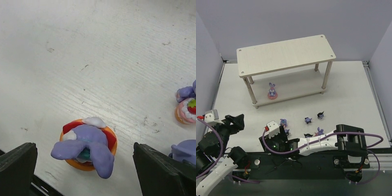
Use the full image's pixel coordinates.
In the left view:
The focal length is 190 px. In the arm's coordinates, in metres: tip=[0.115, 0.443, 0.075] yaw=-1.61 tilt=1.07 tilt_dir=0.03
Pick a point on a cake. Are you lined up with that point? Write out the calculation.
Cake: pixel (194, 110)
Going straight down, the gripper lands at: (82, 140)
Error right in the image ~ 0.103 m
Error up in the image ~ 0.030 m
Image right, in the arm's axes = (cos(yaw), sin(yaw)) = (cos(-1.61), sin(-1.61)) = (-0.039, -0.999)
Image up, in the arm's axes = (-sin(yaw), cos(yaw)) = (0.999, -0.039)
Move = error right * image right + error up * image up = 0.103 * (-0.039, -0.999) + 0.030 * (0.999, -0.039) = (0.026, -0.104) m
Target = tip + move = (0.115, 0.443) + (0.026, -0.104) = (0.141, 0.339) m
Length of the move = sqrt(0.026**2 + (-0.104)**2) = 0.107 m
Lined up (within 0.02 m)? 0.107 >= 0.02, so no
